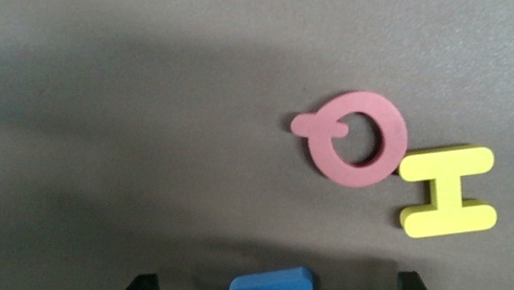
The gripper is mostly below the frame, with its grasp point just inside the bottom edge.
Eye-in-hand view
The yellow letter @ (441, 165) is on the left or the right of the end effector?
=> right
